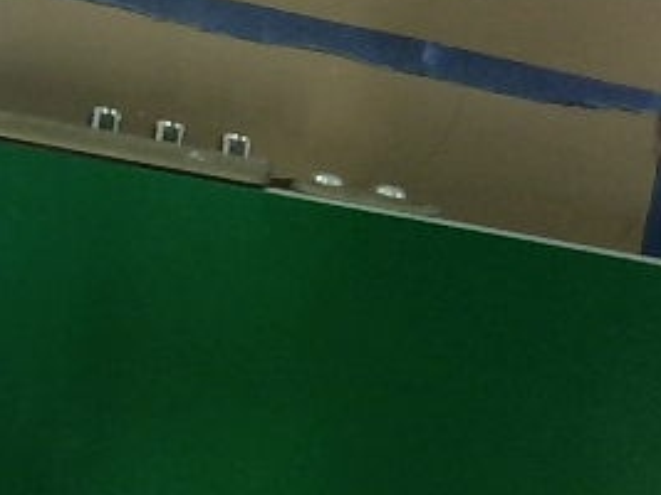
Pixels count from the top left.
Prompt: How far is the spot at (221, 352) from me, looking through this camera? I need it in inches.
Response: 9.5 in

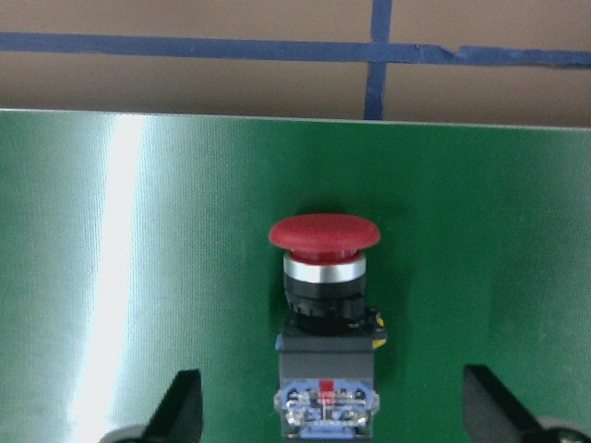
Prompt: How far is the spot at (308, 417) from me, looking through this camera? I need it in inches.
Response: 6.3 in

